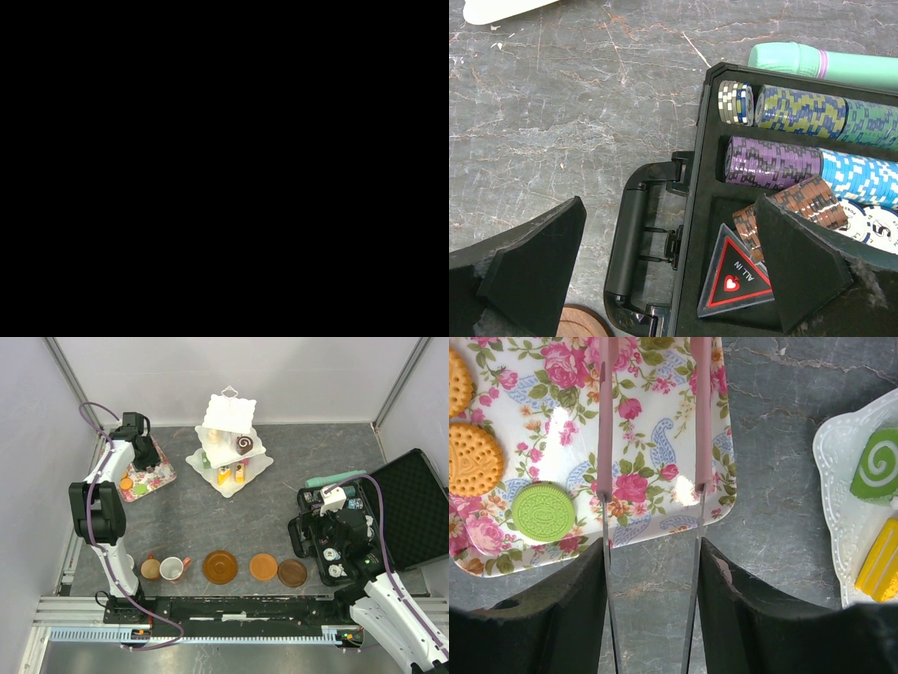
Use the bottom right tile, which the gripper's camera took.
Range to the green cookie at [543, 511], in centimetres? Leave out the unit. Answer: 21.2
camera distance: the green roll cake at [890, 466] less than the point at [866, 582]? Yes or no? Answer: yes
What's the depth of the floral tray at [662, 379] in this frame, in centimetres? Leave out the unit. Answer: 20.5
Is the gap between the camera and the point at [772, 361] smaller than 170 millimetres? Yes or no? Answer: no
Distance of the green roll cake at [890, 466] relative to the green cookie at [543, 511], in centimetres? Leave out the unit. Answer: 25.5
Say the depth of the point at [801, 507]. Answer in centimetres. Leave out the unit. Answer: 26.6
